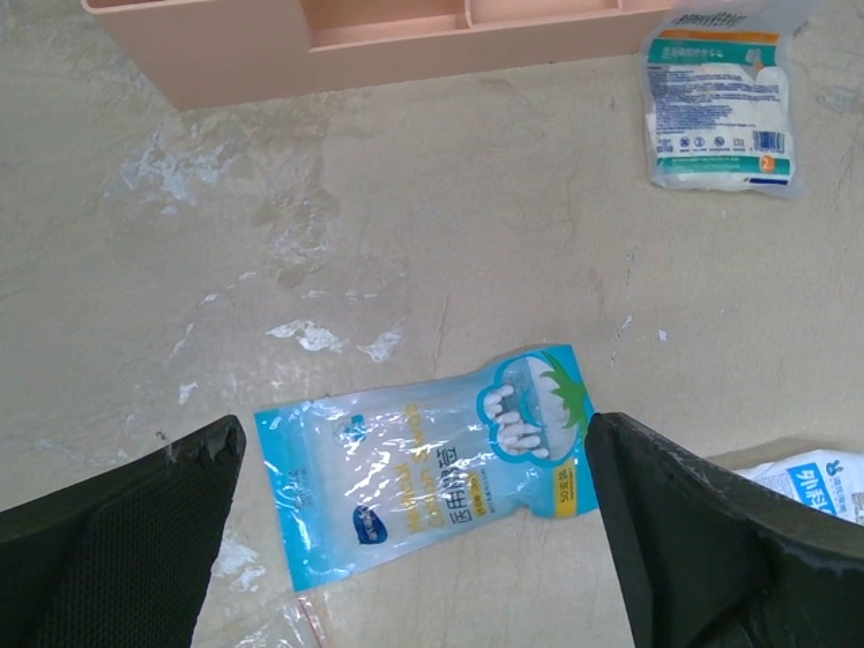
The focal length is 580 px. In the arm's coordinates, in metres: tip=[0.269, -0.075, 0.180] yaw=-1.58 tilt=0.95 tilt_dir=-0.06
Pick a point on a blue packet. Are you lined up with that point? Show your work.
Blue packet: at (402, 465)
Spot straight below the gripper: (419, 413)
Error right in the picture ≈ -0.008 m
Error up in the picture ≈ -0.027 m
Picture right, in the arm's axes = (cos(yaw), sin(yaw)) = (cos(-1.58), sin(-1.58)) = (-0.009, -1.000)
Picture up, in the arm's axes = (-sin(yaw), cos(yaw)) = (1.000, -0.009)
Move = error right × picture right + error up × picture up = -0.008 × (-0.009, -1.000) + (-0.027) × (1.000, -0.009) = (-0.027, 0.008) m
Target = tip + move = (0.269, -0.075) + (-0.027, 0.008) = (0.242, -0.067) m
Length of the move = √((-0.027)² + 0.008²) = 0.028 m
Lined up (within 0.02 m)? 0.028 ≥ 0.02, so no
